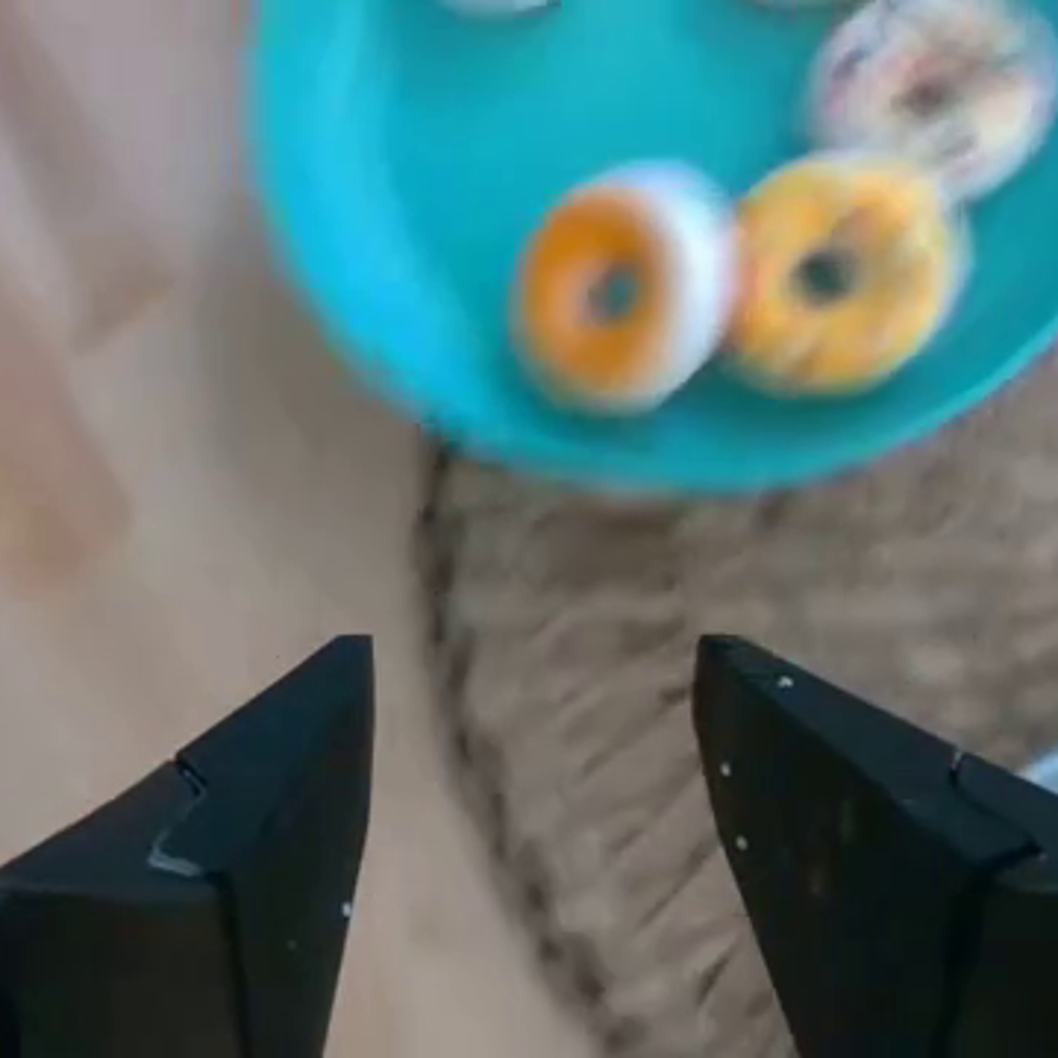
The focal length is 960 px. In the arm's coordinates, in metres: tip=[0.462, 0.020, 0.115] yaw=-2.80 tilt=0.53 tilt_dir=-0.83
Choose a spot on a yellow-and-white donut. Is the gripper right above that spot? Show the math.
Yellow-and-white donut: pixel (627, 265)
Spot straight below the gripper: (617, 665)
Offset right in the image ≈ 0.005 m
Offset up in the image ≈ 0.083 m
Image right, in the arm's axes = (cos(yaw), sin(yaw)) = (cos(-2.80), sin(-2.80)) = (-0.942, -0.335)
Image up, in the arm's axes = (-sin(yaw), cos(yaw)) = (0.335, -0.942)
Move = offset right · image right + offset up · image up = 0.005 · (-0.942, -0.335) + 0.083 · (0.335, -0.942) = (0.023, -0.080) m
Goal = tip + move = (0.462, 0.020) + (0.023, -0.080) = (0.485, -0.060) m
Length of the move = √(0.023² + (-0.080)²) = 0.083 m
Lined up (within 0.02 m)? 0.083 ≥ 0.02, so no
